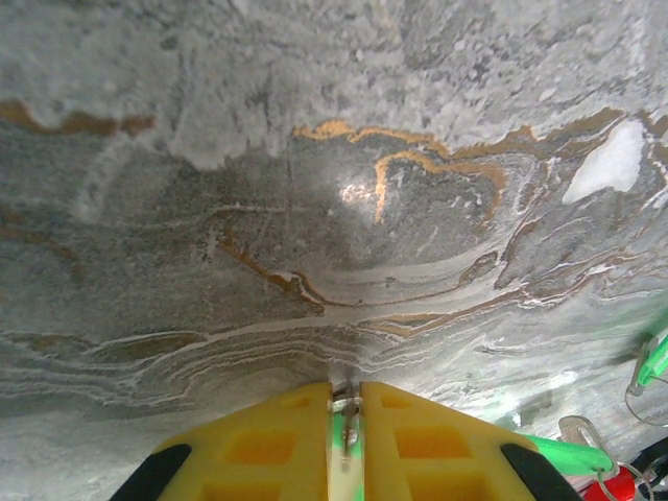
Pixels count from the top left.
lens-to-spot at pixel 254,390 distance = 8.2 centimeters
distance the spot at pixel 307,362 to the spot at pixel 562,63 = 6.9 centimeters
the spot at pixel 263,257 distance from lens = 6.3 centimeters
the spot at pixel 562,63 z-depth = 6.3 centimeters
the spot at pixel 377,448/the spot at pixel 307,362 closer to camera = the spot at pixel 377,448
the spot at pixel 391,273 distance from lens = 7.7 centimeters
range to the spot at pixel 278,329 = 7.4 centimeters
